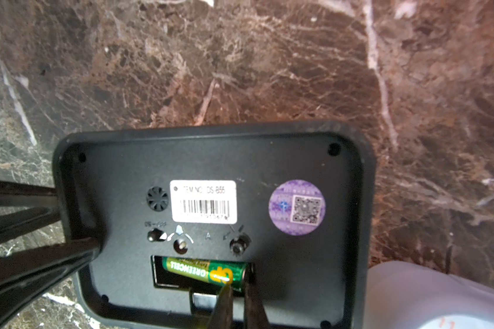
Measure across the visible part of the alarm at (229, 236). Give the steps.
Real span ≈ 14.7 cm
Edge pixels: (65, 236), (369, 236)
Span in pixels = 369 - 65 = 304 px
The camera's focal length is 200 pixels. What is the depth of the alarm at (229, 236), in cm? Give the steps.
Depth = focal length · real span / span in pixels = 200 · 14.7 / 304 = 9.7 cm
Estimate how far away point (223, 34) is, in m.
0.11
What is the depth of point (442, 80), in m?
0.10
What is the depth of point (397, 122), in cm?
10.4
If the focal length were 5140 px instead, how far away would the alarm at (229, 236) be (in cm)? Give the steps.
Depth = focal length · real span / span in pixels = 5140 · 14.7 / 304 = 248.5 cm
